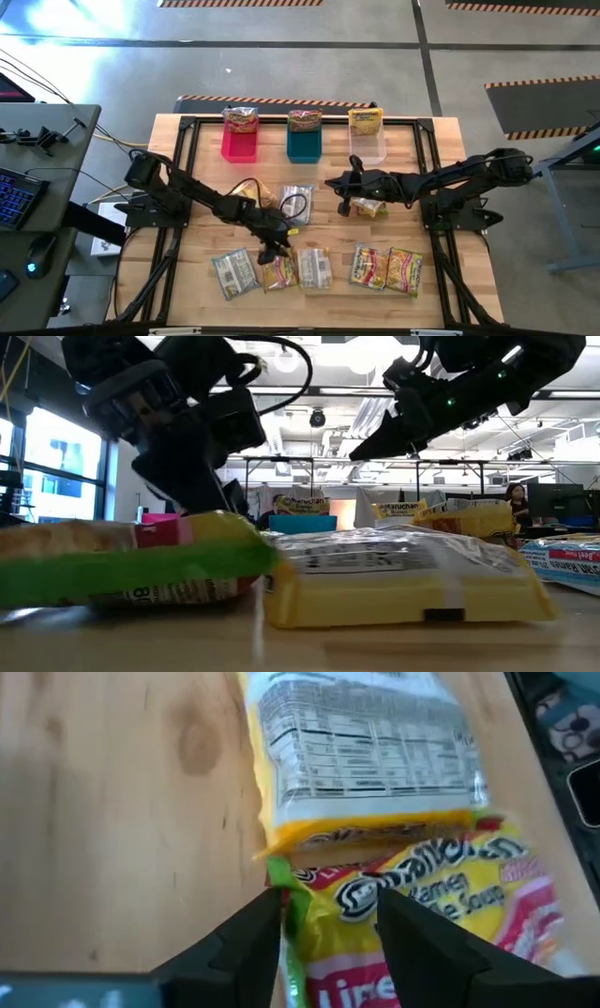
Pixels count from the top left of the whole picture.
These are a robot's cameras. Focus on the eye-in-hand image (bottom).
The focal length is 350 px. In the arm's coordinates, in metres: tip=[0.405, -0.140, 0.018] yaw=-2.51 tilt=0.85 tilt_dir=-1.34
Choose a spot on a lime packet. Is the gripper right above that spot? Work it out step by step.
Lime packet: pixel (466, 887)
Spot straight below the gripper: (334, 905)
Gap right in the image ≈ 0.055 m
Gap up in the image ≈ 0.011 m
Image right, in the arm's axes = (cos(yaw), sin(yaw)) = (cos(-2.51), sin(-2.51)) = (-0.807, -0.590)
Image up, in the arm's axes = (-sin(yaw), cos(yaw)) = (0.590, -0.807)
Move = gap right × image right + gap up × image up = 0.055 × (-0.807, -0.590) + 0.011 × (0.590, -0.807) = (-0.038, -0.041) m
Goal = tip + move = (0.405, -0.140) + (-0.038, -0.041) = (0.367, -0.181) m
Length of the move = √((-0.038)² + (-0.041)²) = 0.056 m
Lined up (within 0.02 m)? 0.056 ≥ 0.02, so no
